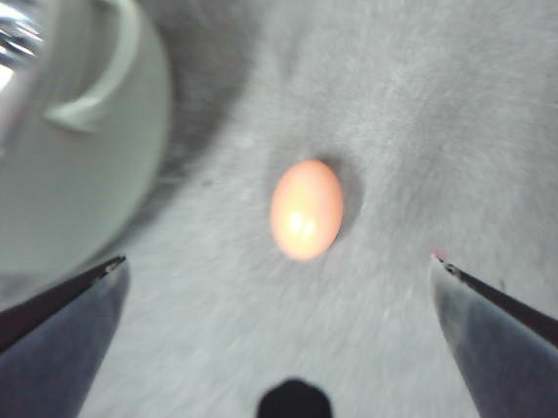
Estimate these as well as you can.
**Planning a pinch grasp: is the egg narrower than the 0.029 m finger gap? Yes or no?**
No.

**What is the distance between the camera and the egg? Roughly is fine. Reply in plain English.**
Approximately 0.25 m.

